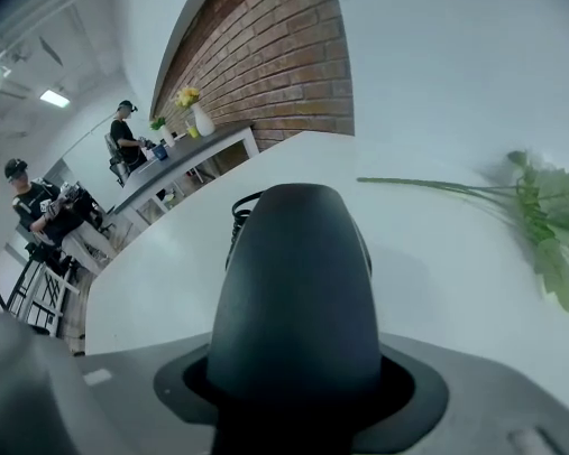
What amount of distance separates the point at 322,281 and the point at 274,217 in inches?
1.62

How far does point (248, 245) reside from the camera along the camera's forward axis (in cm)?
8.1

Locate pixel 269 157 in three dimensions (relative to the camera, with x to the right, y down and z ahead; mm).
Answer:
(-35, -162, 387)

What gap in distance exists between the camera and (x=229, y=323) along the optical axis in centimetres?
6.3

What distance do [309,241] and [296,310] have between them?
1.27 inches

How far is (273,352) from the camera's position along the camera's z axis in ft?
0.183

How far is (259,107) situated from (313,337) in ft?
3.388

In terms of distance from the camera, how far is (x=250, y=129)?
989 millimetres

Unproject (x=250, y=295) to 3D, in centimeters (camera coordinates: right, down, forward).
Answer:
(-1.4, 2.8, 6.8)

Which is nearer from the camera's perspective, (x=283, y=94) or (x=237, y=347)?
(x=237, y=347)

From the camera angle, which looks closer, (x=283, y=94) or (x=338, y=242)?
(x=338, y=242)

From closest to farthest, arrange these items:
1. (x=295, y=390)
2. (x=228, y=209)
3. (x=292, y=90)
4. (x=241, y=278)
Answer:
(x=295, y=390)
(x=241, y=278)
(x=228, y=209)
(x=292, y=90)

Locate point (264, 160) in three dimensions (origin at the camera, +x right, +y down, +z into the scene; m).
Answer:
(-0.046, -0.151, 0.380)

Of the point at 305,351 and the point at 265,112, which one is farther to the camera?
the point at 265,112

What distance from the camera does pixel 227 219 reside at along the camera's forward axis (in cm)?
26.3

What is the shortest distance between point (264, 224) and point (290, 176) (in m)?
0.234

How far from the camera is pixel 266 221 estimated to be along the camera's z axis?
89mm

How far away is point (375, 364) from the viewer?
0.051 metres

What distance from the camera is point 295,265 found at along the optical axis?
0.073 metres

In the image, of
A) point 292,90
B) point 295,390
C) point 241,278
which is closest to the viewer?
point 295,390

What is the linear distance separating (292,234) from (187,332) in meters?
0.167

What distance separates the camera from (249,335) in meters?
0.059
